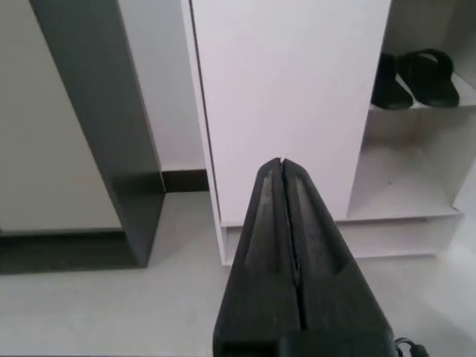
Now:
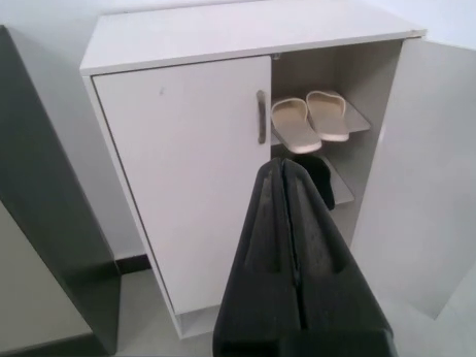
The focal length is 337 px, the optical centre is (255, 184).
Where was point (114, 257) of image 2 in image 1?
[161, 167]
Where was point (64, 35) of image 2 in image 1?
out of view
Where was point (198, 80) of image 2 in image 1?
out of view
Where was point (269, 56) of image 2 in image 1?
out of view
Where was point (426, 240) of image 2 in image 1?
out of view
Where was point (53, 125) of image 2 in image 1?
out of view
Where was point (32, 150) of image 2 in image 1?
out of view
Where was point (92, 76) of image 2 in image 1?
out of view
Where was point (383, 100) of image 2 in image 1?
out of view
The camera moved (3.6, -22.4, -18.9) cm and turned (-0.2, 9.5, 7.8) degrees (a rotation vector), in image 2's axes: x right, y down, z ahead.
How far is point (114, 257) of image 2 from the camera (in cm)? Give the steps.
Same point in image 1: (161, 167)
Lens distortion: small
With the camera's turn undone = (161, 167) rotated by (0.2, -9.5, -7.8) degrees = (96, 182)
Shift in y = 182 − 257 = -75 px
Pixels from centre = 182 − 184 = -2 px
Depth = (focal length × move down − pixels from centre × move ahead) ÷ shift = (337 × (-22.4) − (-2) × (-18.9)) ÷ (-75) = (-7548.8 − 37.8) ÷ (-75) = -7586.6 ÷ (-75) = 101.2 cm
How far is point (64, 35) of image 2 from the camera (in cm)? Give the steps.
Same point in image 1: out of view, so can't triangulate
Depth ≈ 64.1 cm
